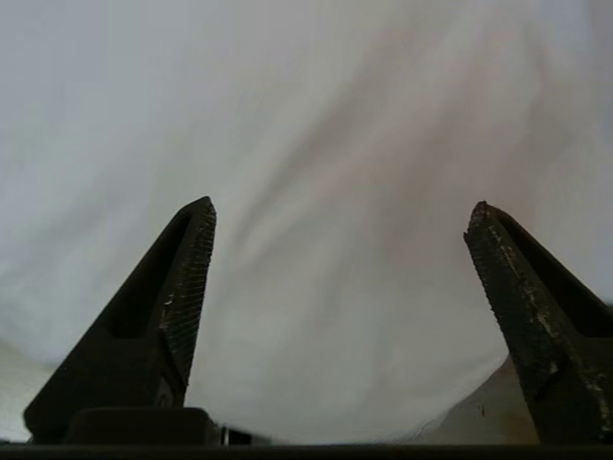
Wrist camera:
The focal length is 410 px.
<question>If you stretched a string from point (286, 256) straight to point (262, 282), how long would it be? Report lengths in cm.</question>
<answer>1.9 centimeters.</answer>
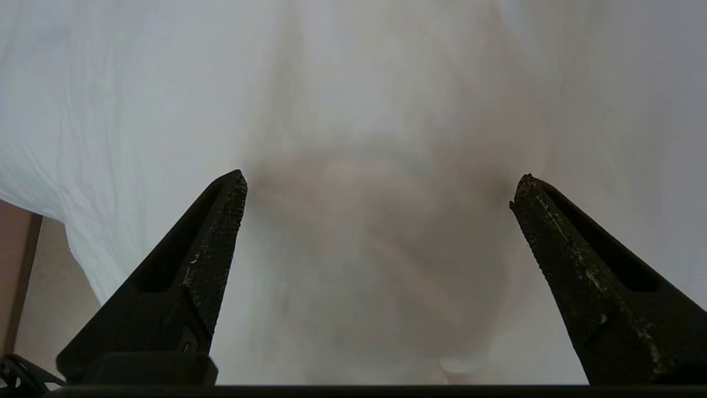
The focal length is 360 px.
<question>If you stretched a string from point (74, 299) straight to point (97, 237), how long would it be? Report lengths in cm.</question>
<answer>173.7 centimeters.</answer>
